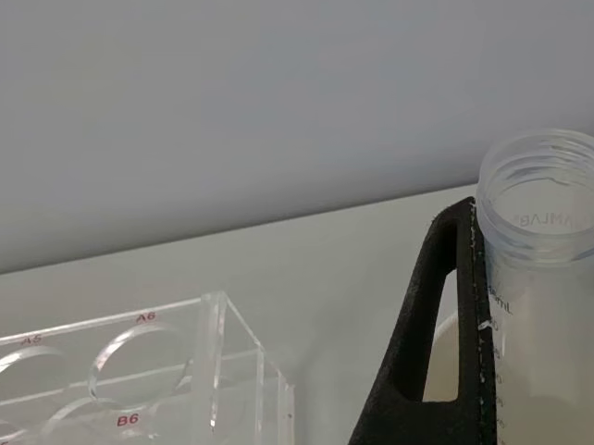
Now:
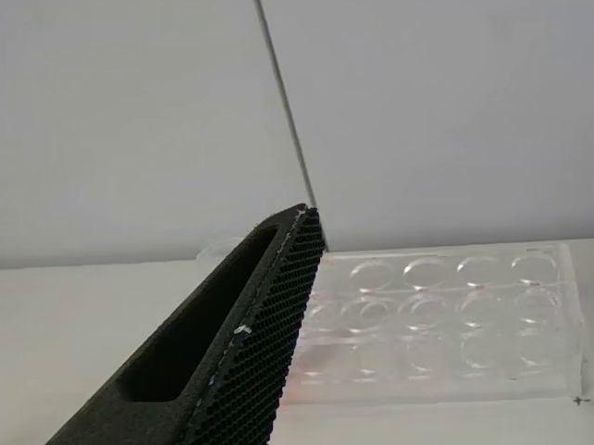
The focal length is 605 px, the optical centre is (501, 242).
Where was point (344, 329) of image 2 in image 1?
out of view
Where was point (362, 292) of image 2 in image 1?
out of view
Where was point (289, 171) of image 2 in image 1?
out of view
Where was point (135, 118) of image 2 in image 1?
out of view
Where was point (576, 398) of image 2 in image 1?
out of view
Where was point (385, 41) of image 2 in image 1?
out of view
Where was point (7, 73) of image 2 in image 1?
out of view
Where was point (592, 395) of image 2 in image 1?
out of view
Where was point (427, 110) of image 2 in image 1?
out of view
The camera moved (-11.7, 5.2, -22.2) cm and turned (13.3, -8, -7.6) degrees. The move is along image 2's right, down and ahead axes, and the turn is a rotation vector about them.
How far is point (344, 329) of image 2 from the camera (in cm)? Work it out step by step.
Same point in image 1: out of view, so can't triangulate
Depth ~ 45.4 cm
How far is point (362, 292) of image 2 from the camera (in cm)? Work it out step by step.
Same point in image 1: out of view, so can't triangulate
Depth ~ 49.1 cm
